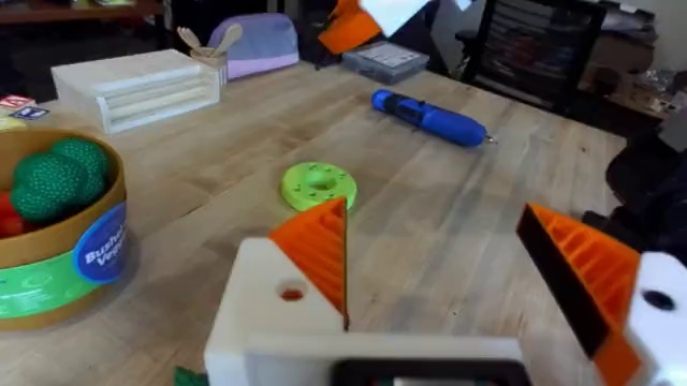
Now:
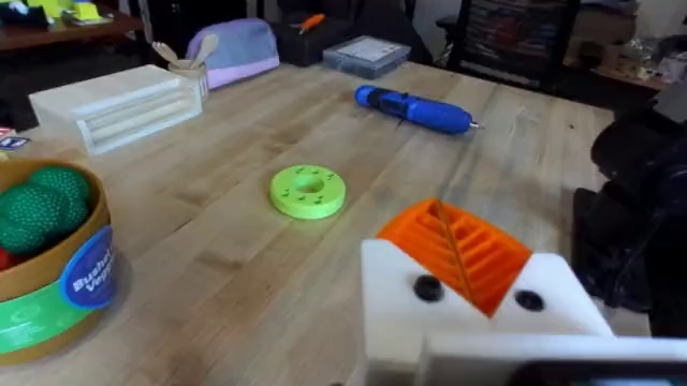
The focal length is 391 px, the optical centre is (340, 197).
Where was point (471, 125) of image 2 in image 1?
[485, 139]
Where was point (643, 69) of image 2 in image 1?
[657, 100]
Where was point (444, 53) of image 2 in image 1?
[460, 65]
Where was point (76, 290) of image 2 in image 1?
[88, 262]
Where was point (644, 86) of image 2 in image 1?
[657, 117]
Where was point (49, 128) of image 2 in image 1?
[68, 102]
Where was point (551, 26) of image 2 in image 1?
[568, 49]
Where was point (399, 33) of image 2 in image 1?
[418, 42]
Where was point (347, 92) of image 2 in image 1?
[364, 95]
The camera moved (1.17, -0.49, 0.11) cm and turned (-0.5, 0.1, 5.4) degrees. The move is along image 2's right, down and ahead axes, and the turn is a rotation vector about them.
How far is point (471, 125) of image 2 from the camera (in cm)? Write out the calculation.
Same point in image 1: (485, 139)
Lens distortion: small
With the camera's turn undone = (485, 139) rotated by (0.5, -0.1, -5.4) degrees = (478, 122)
Parallax in x = 478 − 471 = 7 px, too small to triangulate
Depth by eye ≈ 66.6 cm
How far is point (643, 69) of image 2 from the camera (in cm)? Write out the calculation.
Same point in image 1: (657, 100)
Lens distortion: small
With the camera's turn undone = (657, 100) rotated by (0.5, -0.1, -5.4) degrees = (646, 67)
Parallax in x = 646 − 643 = 3 px, too small to triangulate
Depth by eye ≈ 160.4 cm
